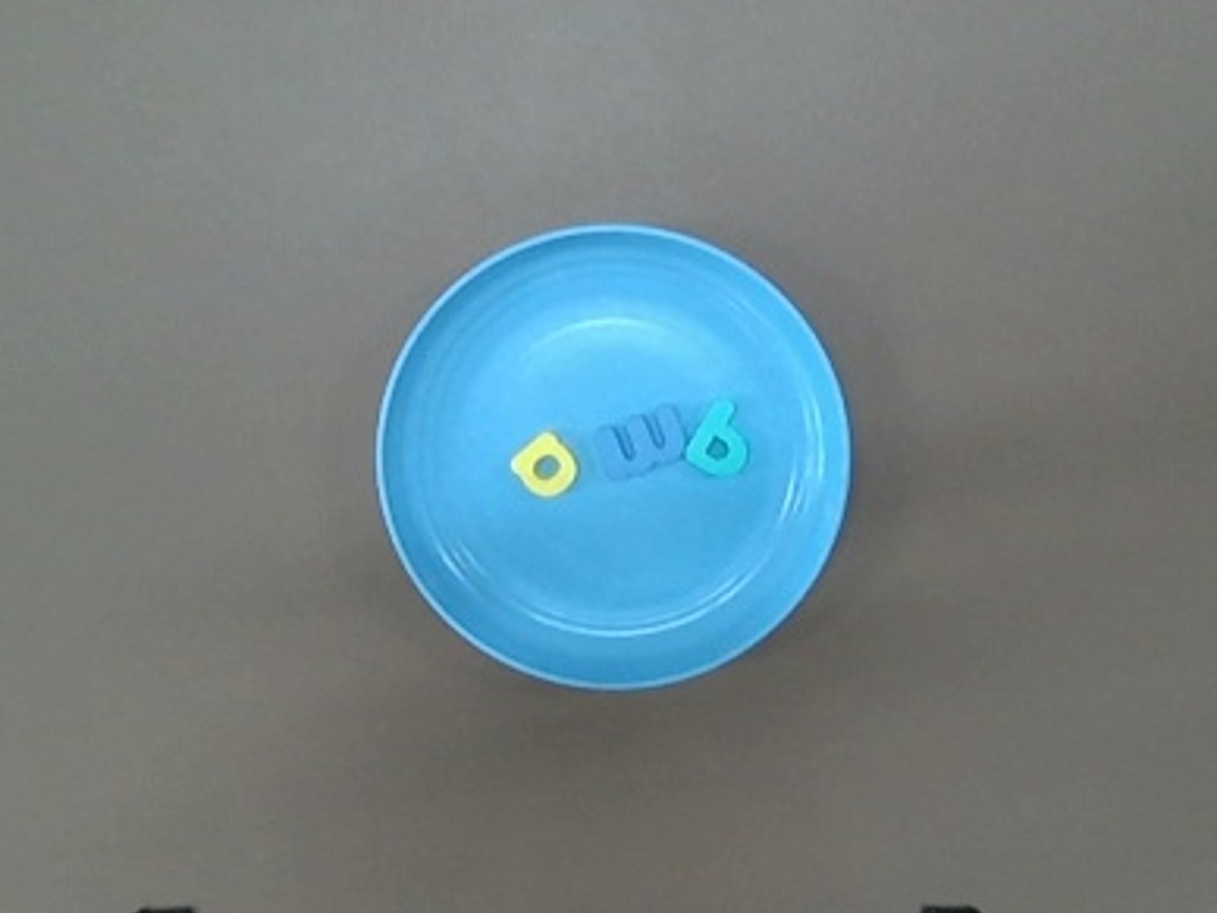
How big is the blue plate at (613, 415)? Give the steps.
Physical size ~ 19.8 cm
Edge pixels: (377, 458), (848, 458)
Apparent size = 848 - 377 = 471 px
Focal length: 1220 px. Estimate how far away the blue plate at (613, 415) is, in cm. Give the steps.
Depth = focal length * physical size / apparent size = 1220 * 19.8 / 471 = 51.3 cm
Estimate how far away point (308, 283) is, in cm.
51.8
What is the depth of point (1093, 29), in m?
0.506
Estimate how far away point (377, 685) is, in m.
0.552
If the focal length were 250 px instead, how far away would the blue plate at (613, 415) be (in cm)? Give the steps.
Depth = focal length * physical size / apparent size = 250 * 19.8 / 471 = 10.5 cm
